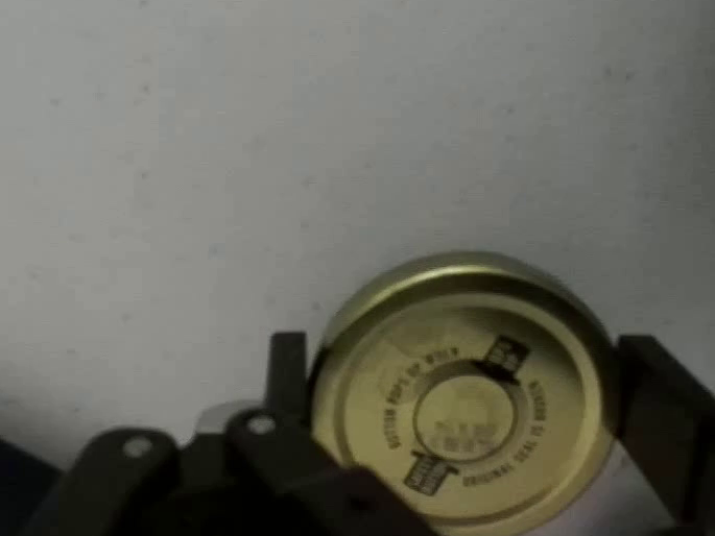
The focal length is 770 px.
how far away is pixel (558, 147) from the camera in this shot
Around 0.168 m
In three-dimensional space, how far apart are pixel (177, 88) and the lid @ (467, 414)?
Around 0.095 m
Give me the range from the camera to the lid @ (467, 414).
Around 0.170 m
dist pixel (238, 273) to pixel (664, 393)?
Around 0.093 m
